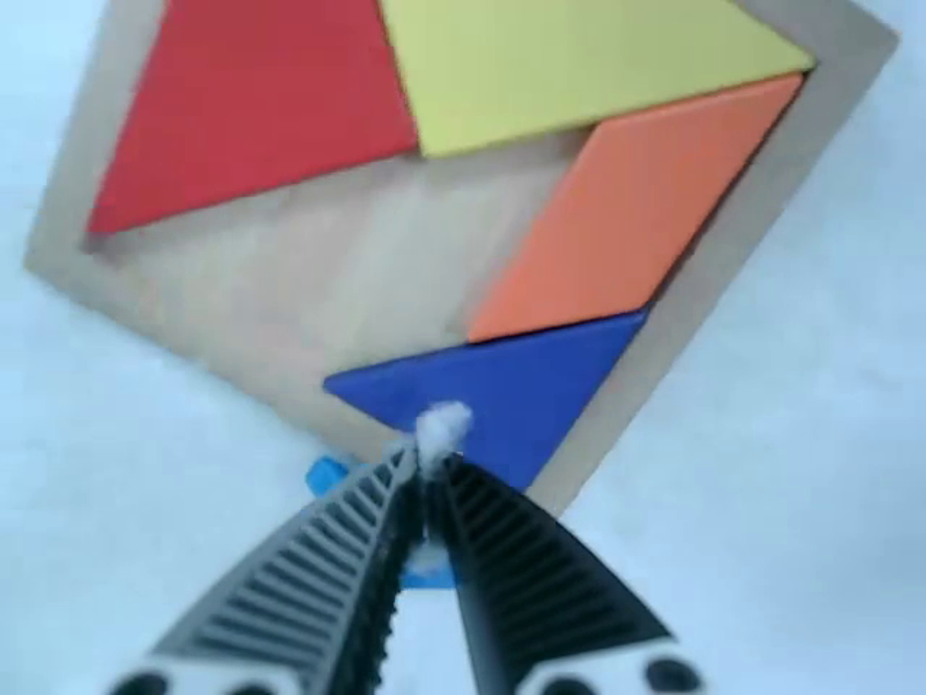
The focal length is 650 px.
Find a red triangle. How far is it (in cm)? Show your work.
Position in the image: (245, 103)
Opposite edges: (125, 120), (390, 48)
Apparent span = √((390 - 125)² + (120 - 48)²) = 275 px
True span ≈ 5.3 cm
Distance from the camera = focal length × true span / apparent span = 650 × 5.3 / 275 = 12.5 cm
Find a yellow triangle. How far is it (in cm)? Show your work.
Position in the image: (579, 60)
Opposite edges: (401, 78), (764, 78)
Apparent span = 764 - 401 = 363 px
True span ≈ 6.3 cm
Distance from the camera = focal length × true span / apparent span = 650 × 6.3 / 363 = 11.3 cm
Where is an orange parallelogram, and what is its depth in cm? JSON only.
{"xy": [637, 216], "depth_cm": 12.1}
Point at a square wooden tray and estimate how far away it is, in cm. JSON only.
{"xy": [332, 274], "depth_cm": 13.6}
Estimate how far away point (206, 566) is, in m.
0.161
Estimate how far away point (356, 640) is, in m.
0.086
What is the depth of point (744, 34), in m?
0.112
